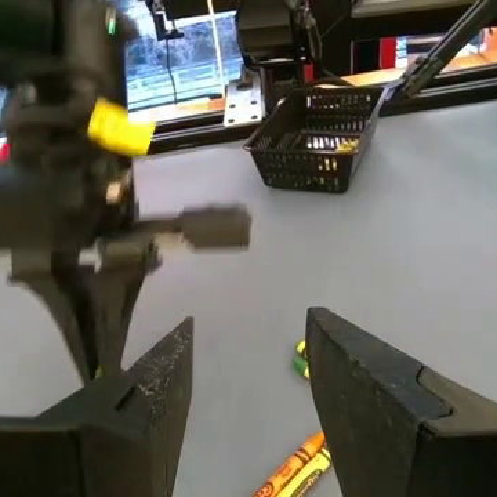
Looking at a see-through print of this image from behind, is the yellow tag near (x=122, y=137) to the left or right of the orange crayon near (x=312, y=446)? right
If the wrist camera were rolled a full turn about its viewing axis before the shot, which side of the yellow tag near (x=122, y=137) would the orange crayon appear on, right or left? right
